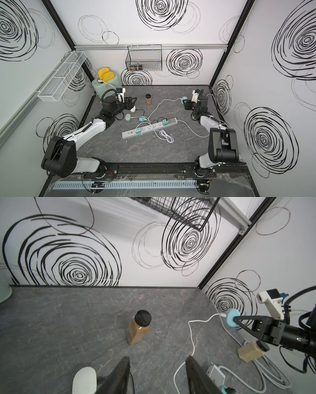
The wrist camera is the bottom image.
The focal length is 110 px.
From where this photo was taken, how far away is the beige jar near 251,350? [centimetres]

~44.8 centimeters

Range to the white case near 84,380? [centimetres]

~21.9 centimeters

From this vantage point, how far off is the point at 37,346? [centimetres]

~24.4 centimeters

